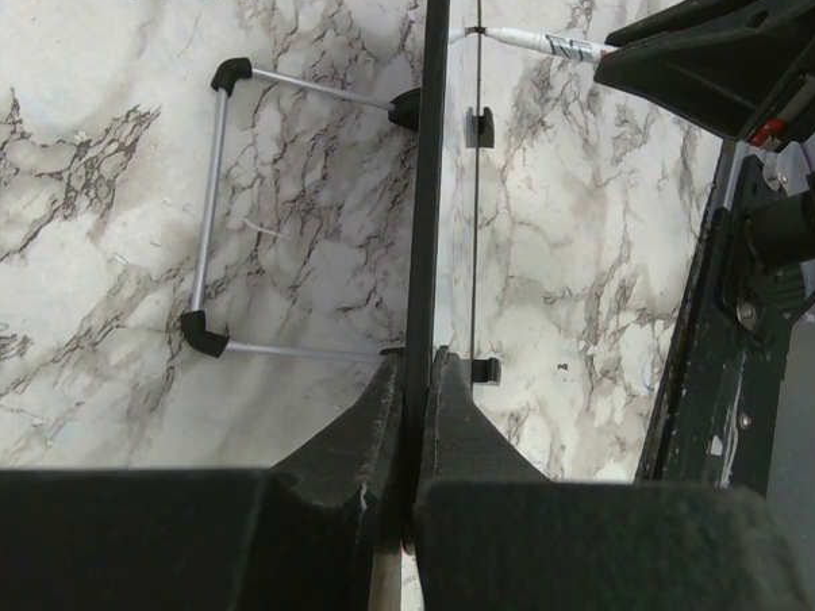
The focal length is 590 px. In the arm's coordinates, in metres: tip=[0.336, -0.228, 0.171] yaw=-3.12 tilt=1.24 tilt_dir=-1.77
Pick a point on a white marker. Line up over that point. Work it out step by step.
White marker: pixel (571, 49)
Spot straight below the gripper: (256, 419)
Error right in the picture ≈ 0.114 m
Error up in the picture ≈ 0.182 m
Picture right, in the arm's axes = (cos(yaw), sin(yaw)) = (cos(-3.12), sin(-3.12)) = (-1.000, -0.022)
Picture up, in the arm's axes = (-sin(yaw), cos(yaw)) = (0.022, -1.000)
Move = error right * picture right + error up * picture up = 0.114 * (-1.000, -0.022) + 0.182 * (0.022, -1.000) = (-0.110, -0.185) m
Goal = tip + move = (0.336, -0.228) + (-0.110, -0.185) = (0.226, -0.413) m
Length of the move = sqrt((-0.110)^2 + (-0.185)^2) = 0.215 m
Lined up before the move (within 0.02 m)? 0.215 >= 0.02, so no
